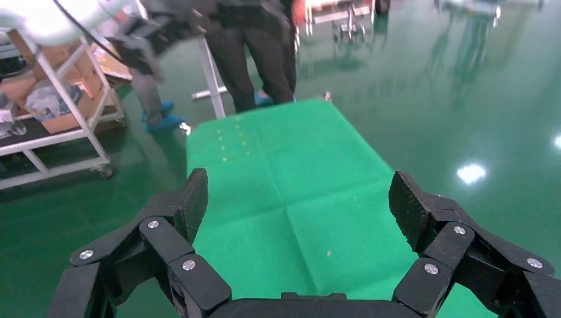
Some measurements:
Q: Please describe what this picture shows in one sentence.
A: A black two-fingered gripper is positioned over a green cloth-like surface with a few small items on it, in a room with a glossy green floor, a shelf cart and people standing in the background.
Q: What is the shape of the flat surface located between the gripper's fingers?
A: Roughly rectangular
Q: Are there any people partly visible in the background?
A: Yes, there are.
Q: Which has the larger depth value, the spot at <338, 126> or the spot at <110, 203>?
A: the spot at <110, 203>
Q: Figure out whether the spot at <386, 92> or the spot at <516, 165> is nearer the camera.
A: the spot at <516, 165>
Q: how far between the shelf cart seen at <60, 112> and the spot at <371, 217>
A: 1.58 metres
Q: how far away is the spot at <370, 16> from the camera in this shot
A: 3.24 metres
